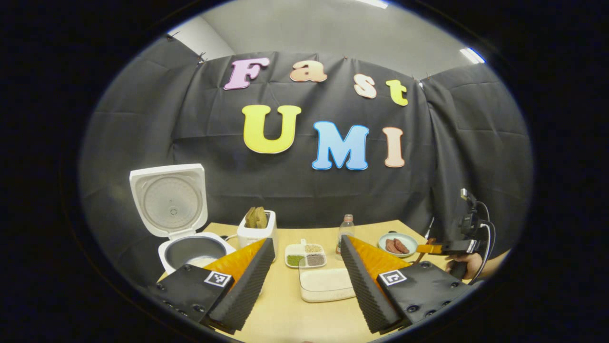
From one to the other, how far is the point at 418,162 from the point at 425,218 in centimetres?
46.1

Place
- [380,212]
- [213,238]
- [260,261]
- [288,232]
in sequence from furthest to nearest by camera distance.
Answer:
[380,212] > [288,232] > [213,238] > [260,261]

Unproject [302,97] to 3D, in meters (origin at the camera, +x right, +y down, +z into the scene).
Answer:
(-0.015, -0.520, 0.823)

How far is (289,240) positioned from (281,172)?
0.429 m

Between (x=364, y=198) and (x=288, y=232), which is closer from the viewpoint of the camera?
(x=288, y=232)

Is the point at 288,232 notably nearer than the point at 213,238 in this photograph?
No

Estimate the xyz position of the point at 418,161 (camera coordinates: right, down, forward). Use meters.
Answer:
(0.770, -0.087, 0.811)

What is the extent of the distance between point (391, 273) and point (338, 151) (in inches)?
32.97

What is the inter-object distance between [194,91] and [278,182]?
976mm

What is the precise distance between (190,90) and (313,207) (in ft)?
4.245

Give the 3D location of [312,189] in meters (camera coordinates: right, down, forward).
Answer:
(0.048, 0.110, 0.893)

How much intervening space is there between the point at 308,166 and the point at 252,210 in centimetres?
42.7

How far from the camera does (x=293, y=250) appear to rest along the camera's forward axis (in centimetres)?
59.4

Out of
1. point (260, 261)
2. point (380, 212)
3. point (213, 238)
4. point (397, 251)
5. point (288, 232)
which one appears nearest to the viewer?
point (260, 261)

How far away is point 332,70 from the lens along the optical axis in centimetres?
80.3

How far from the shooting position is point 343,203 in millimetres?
894

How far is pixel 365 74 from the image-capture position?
0.796 metres

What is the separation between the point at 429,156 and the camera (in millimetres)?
778

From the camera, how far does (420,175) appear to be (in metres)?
0.804

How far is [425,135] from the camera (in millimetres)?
776

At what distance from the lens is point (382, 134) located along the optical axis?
83.0cm

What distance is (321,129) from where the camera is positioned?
33.31 inches

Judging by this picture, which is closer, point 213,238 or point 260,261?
point 260,261
